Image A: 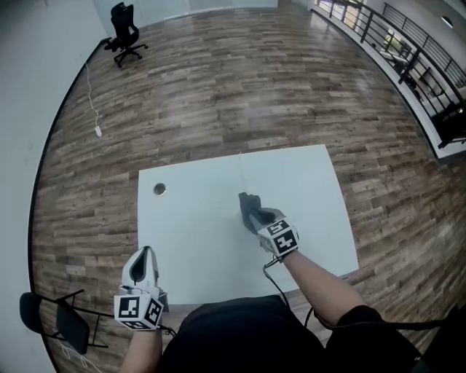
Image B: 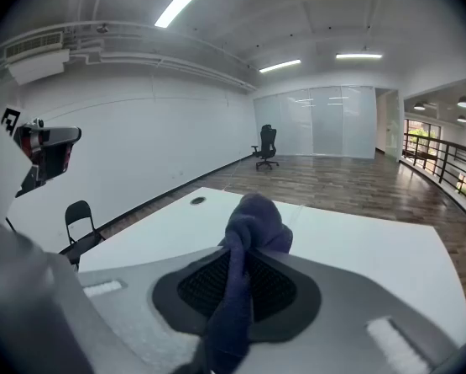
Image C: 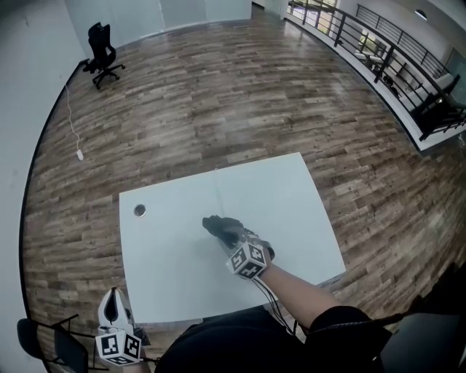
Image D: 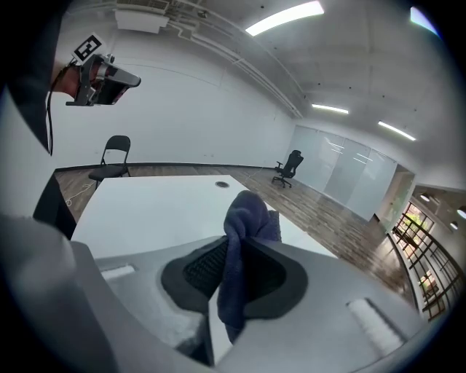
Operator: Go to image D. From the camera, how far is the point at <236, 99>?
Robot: About 8 feet.
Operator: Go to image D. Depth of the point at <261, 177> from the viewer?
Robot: I'd estimate 11 feet.
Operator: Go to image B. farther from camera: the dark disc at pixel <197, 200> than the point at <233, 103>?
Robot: no
